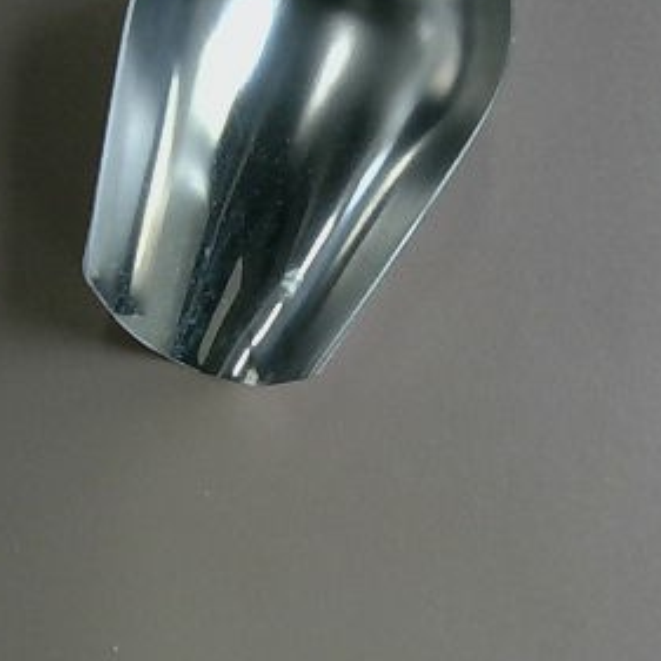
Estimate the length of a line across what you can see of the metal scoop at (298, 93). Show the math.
Physical size ≈ 9.7 cm
Edge pixels: (116, 60), (479, 126)
Apparent size = √((479 - 116)² + (126 - 60)²) = 369 px
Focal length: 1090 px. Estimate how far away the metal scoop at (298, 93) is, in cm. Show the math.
Depth = focal length · physical size / apparent size = 1090 · 9.7 / 369 = 28.7 cm
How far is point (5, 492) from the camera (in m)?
0.316
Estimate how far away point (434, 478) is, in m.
0.322
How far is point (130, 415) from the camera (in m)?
0.318
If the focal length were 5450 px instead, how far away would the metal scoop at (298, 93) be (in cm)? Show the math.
Depth = focal length · physical size / apparent size = 5450 · 9.7 / 369 = 143.3 cm
